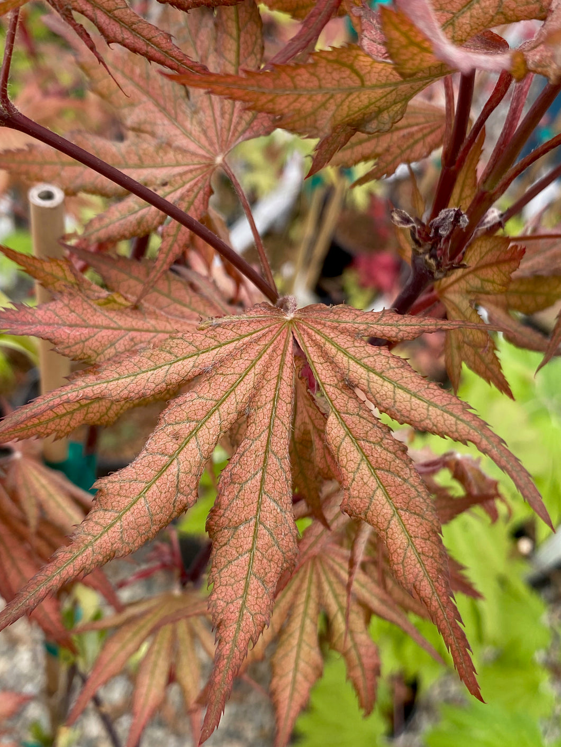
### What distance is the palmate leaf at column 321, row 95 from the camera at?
Somewhere near 0.149 m.

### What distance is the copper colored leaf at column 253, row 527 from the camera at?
Somewhere near 0.159 m.

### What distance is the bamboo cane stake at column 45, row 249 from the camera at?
Somewhere near 0.233 m.

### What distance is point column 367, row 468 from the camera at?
Somewhere near 0.161 m.

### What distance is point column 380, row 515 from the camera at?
Somewhere near 0.158 m.

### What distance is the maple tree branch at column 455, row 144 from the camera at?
Somewhere near 0.173 m.

